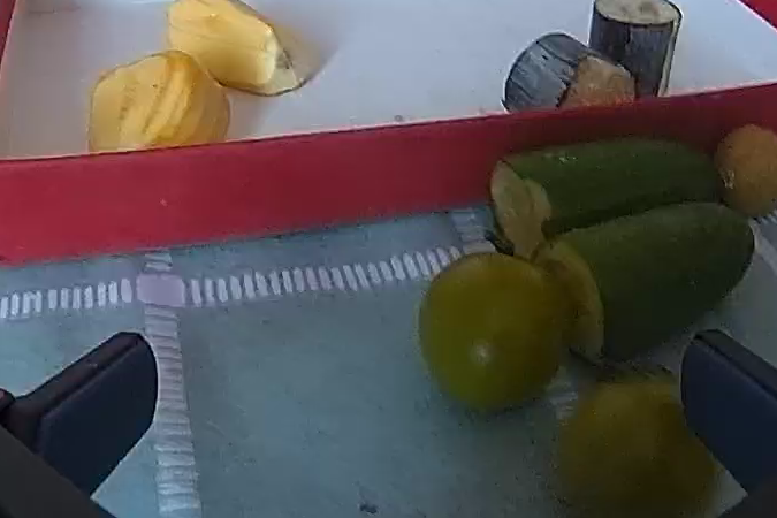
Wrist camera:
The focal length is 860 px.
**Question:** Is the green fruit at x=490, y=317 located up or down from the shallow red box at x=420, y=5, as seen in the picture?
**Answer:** down

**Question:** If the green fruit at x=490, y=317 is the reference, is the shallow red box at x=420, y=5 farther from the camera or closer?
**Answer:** farther

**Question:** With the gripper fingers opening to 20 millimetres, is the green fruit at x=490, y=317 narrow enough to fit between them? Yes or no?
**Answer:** no

